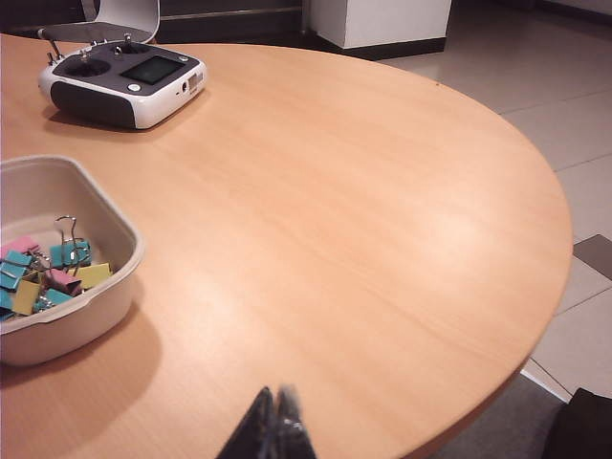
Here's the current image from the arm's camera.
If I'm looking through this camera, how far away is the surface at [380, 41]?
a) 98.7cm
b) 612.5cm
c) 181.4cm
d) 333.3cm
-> d
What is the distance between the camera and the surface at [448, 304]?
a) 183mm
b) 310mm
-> b
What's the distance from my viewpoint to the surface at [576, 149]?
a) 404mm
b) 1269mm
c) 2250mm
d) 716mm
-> c
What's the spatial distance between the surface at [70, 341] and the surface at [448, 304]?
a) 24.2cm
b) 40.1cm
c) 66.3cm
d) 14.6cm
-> a
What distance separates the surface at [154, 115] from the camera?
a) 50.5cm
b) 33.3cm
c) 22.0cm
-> a
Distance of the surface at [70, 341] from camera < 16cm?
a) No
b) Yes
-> a
